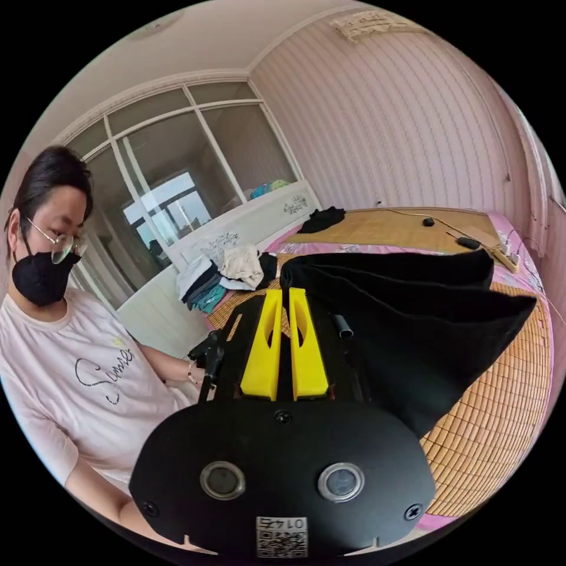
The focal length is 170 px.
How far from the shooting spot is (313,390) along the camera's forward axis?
0.191 ft

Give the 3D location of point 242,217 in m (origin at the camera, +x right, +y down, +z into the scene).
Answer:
(-0.458, -0.769, 1.645)

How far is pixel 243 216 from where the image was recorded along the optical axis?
1.649m

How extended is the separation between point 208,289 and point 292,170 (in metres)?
1.950

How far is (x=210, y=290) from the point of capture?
114.8 centimetres

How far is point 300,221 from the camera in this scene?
2.045 m

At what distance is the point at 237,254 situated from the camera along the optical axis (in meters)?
1.135

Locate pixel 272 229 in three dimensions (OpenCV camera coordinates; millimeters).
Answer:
(-144, -711, 1862)

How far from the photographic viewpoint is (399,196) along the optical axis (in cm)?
138.9

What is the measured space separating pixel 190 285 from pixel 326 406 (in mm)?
1239

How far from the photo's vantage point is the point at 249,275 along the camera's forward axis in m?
1.050

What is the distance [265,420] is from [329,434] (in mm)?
21

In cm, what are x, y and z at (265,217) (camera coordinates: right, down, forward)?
(-22.7, -82.8, 178.2)

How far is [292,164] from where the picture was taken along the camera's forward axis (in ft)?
6.276

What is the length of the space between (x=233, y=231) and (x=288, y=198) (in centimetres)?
82.2

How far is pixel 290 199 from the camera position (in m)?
1.903

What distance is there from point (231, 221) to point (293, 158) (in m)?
1.304

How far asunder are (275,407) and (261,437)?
1.1 centimetres
